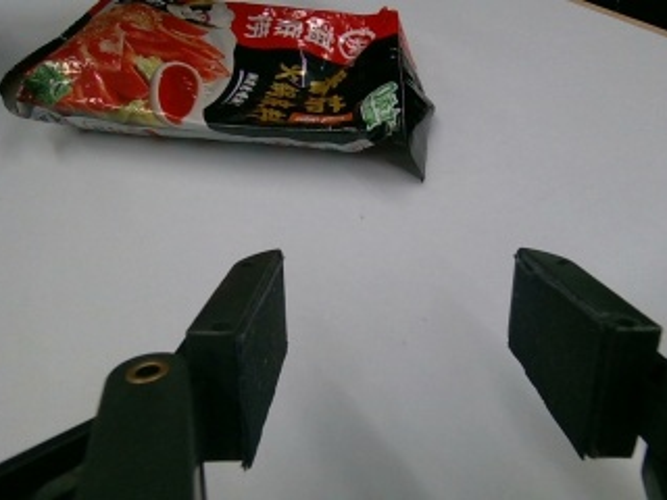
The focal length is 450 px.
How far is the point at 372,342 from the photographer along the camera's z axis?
0.538ft

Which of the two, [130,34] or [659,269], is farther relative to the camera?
[130,34]

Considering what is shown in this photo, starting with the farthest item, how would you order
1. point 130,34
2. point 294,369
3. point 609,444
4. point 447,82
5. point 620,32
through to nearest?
point 620,32 > point 447,82 > point 130,34 > point 294,369 > point 609,444

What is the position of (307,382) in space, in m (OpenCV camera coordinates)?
(-0.009, 0.045, 0.154)

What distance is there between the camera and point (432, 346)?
0.533 ft

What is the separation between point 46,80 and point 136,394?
0.229 metres

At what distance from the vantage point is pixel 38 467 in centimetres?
6.3

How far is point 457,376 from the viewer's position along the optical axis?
155 mm

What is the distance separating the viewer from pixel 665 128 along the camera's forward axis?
26.2cm

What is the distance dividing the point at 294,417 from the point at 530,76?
0.278m

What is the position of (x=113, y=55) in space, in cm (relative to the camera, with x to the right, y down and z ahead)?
(-11.3, -10.1, 24.0)

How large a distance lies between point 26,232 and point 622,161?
29.7 cm

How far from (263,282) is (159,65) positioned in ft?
0.656

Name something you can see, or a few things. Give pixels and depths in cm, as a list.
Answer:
- packet (221, 80): 25.1 cm

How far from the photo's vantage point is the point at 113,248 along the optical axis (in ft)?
0.647

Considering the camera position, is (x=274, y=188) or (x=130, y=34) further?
(x=130, y=34)

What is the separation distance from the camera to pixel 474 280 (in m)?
0.183

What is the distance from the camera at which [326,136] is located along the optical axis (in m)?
0.220
